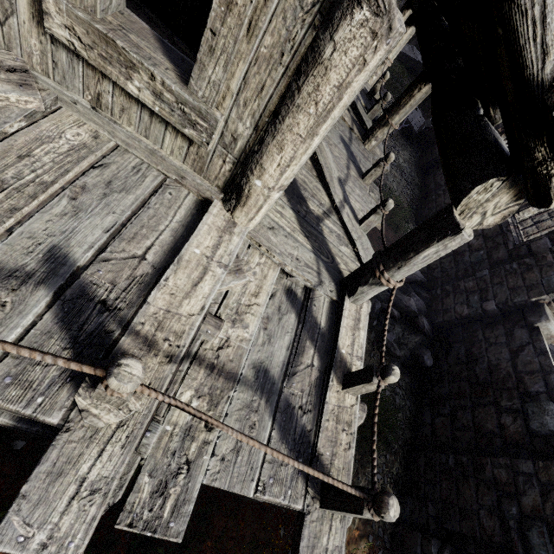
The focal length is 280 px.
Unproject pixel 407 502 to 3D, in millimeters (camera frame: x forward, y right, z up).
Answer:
(5863, 2758, -4773)

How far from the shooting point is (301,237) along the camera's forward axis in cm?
400

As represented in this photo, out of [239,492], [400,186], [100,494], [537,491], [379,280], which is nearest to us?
[100,494]

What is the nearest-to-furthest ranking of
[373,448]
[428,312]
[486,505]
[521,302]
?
[373,448] → [486,505] → [521,302] → [428,312]

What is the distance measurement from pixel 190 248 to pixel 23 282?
123 cm

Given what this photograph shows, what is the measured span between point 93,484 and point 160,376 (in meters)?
0.74

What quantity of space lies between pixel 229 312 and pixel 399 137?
1596 cm

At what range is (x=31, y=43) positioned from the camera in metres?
2.25

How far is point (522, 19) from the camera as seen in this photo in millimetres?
1578

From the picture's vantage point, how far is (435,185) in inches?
509

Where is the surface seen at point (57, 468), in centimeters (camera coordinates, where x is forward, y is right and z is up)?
(174, -138, -121)

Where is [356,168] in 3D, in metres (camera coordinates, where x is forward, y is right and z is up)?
(5.97, 1.71, 2.34)

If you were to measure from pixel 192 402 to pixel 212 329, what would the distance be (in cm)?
67

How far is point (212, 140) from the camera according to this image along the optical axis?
8.03 feet

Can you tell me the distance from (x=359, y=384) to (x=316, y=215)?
257 centimetres

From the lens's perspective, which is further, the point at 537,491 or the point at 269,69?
the point at 537,491

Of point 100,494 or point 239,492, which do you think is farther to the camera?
point 239,492

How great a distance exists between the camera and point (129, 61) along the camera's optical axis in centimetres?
211

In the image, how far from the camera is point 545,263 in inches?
265

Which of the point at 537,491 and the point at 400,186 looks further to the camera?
the point at 400,186

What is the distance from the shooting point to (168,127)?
259 centimetres

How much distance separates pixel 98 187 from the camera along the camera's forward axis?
249 cm

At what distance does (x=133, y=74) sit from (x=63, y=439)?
268 cm
